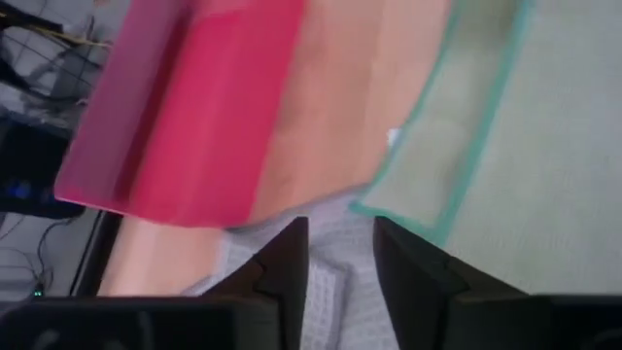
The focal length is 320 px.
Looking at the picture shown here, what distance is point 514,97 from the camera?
0.601ft

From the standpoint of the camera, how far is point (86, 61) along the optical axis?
2449 millimetres

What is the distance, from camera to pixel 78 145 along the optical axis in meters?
0.297

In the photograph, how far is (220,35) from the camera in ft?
1.139

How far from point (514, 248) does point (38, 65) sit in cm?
343.3

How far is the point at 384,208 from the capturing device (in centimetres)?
20.0

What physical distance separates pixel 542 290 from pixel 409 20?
198 mm

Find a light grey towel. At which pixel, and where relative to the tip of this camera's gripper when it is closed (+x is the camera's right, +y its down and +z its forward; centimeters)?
(330, 277), offset (0.1, 4.3, 8.6)

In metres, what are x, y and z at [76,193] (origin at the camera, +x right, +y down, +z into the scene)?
(-0.221, 0.015, 0.291)

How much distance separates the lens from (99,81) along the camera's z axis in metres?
0.308

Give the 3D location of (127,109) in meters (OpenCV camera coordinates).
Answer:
(-0.200, -0.074, 0.336)

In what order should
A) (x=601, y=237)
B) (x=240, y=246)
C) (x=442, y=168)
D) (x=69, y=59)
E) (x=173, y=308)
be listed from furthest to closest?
(x=69, y=59), (x=240, y=246), (x=442, y=168), (x=601, y=237), (x=173, y=308)

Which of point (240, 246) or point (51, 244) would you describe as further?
point (51, 244)

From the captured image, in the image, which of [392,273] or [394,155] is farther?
[394,155]

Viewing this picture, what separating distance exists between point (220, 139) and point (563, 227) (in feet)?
0.677

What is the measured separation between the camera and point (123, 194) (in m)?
0.329

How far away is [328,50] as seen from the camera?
270 millimetres

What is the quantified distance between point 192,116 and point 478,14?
0.268 metres
